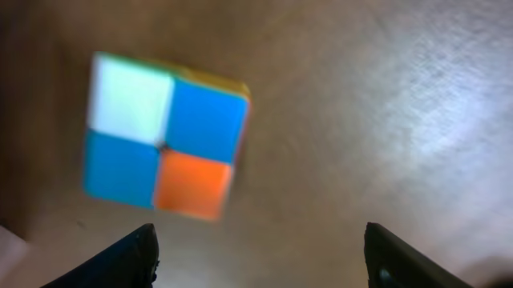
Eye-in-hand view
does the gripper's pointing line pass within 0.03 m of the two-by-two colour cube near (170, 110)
No.
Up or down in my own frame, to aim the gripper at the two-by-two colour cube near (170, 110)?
Up.
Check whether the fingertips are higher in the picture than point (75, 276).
Yes.
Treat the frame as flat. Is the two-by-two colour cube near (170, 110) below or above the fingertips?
Above.
